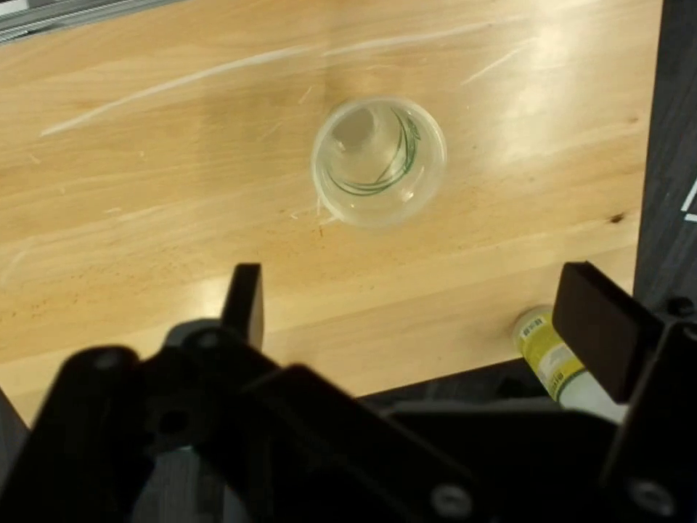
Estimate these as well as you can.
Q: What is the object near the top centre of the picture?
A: A clear plastic cup
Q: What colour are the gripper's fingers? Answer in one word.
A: Black
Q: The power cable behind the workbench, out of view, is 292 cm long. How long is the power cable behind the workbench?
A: 292 cm
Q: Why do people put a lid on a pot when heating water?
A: A lid keeps the heat in, so the water boils sooner.
Q: Depth to the cups at (379, 163), please. I need it in m.
A: That's 0.502 m.
Q: farther from camera: pixel (695, 27) or the light-wood table at (147, 182)?
A: It's pixel (695, 27).
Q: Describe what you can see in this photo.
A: A clear cup with a green design stands on a scratched, light wooden surface. A container with a label lies near the lower right edge, partly behind the gripper. The dark gripper fingers reach in from the bottom of the view.
